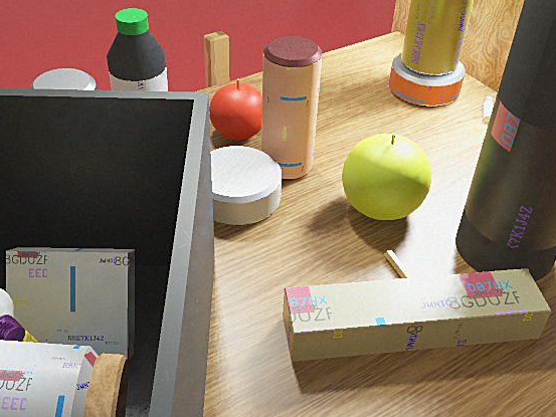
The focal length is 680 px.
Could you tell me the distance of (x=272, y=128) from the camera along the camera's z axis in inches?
25.36

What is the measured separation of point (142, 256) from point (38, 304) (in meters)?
0.112

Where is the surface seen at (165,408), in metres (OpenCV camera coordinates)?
(-0.048, 0.086, 0.289)

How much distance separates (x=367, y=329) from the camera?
1.647 feet

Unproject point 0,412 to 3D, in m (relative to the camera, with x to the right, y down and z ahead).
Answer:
(-0.130, 0.095, 0.314)

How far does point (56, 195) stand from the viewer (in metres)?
0.531

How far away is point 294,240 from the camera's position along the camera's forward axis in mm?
618

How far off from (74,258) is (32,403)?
177mm

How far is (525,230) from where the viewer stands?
1.797 ft

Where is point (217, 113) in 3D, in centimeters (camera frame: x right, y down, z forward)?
(-6.2, -9.8, 70.1)

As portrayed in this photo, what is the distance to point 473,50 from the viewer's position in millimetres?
838

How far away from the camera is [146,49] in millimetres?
656

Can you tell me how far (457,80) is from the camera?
30.83 inches

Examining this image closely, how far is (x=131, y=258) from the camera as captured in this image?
1.621ft
